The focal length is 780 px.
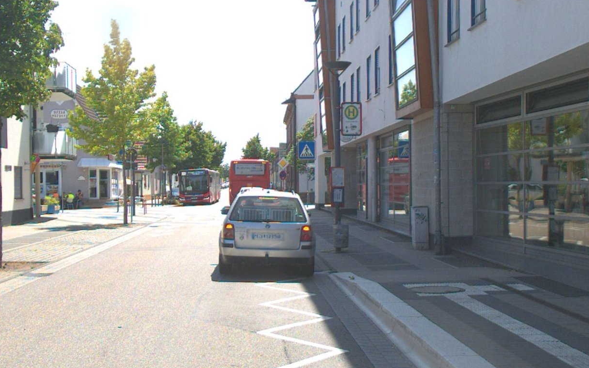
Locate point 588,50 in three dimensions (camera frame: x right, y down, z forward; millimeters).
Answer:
(3994, -1732, 10747)

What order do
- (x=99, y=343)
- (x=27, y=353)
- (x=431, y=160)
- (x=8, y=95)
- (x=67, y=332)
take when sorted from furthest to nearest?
(x=431, y=160)
(x=8, y=95)
(x=67, y=332)
(x=99, y=343)
(x=27, y=353)

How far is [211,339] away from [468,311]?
9.41 feet

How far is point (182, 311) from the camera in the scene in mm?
9552

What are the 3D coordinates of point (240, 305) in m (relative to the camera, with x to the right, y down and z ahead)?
(-0.70, 1.50, 10.09)

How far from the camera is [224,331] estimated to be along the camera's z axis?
834 cm

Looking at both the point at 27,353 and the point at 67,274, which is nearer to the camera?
the point at 27,353

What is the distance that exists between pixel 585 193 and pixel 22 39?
1101cm

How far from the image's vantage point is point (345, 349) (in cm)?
747

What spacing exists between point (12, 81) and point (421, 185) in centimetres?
1001

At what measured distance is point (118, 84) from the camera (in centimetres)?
3351

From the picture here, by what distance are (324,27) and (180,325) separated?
1189 inches

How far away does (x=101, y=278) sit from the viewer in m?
13.2

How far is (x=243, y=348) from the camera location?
7420mm

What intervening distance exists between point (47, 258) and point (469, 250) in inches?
363

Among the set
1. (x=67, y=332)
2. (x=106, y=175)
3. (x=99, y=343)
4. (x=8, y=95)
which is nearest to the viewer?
(x=99, y=343)

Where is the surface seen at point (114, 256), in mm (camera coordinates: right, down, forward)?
(-4047, 1567, 17399)

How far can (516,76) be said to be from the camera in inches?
524

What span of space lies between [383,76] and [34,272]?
1382cm

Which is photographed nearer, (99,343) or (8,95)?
(99,343)

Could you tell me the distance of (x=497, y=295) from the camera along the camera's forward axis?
971cm

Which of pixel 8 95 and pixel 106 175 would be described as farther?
pixel 106 175

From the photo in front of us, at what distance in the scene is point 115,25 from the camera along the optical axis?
3271 centimetres
